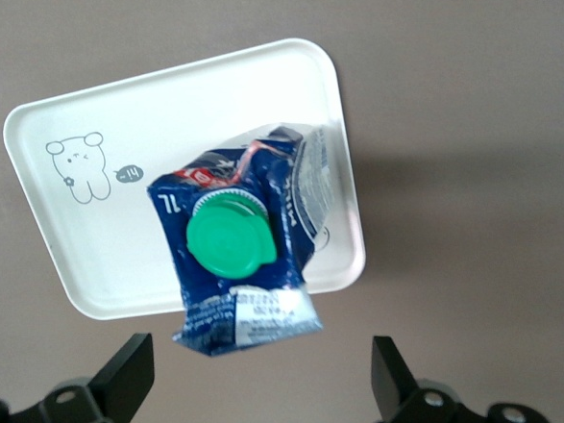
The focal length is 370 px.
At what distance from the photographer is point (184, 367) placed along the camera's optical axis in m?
0.405

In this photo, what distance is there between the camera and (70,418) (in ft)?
0.326

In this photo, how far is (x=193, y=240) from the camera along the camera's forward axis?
0.153 m

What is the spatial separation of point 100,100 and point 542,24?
0.362 meters

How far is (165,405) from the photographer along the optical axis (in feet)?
1.391

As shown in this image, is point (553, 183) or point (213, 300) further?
point (553, 183)

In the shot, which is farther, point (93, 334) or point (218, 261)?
point (93, 334)

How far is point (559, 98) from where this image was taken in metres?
0.284

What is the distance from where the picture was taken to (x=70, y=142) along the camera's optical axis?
0.342 m

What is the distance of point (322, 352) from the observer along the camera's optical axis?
0.378m

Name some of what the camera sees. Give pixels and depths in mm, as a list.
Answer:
- tray (174, 113): 324 mm
- carton (236, 246): 150 mm

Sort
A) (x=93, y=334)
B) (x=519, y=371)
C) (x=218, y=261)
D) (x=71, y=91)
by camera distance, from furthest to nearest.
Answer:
(x=93, y=334), (x=519, y=371), (x=71, y=91), (x=218, y=261)

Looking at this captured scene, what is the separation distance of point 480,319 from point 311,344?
0.164 meters

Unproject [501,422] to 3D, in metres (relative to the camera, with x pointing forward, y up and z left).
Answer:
(0.093, -0.054, -0.056)

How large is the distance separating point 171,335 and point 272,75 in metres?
0.282

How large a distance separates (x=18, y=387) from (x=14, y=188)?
24.7 centimetres

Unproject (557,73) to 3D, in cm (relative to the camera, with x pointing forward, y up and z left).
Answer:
(27.9, 10.6, -21.3)

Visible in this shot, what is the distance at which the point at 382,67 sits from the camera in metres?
0.295
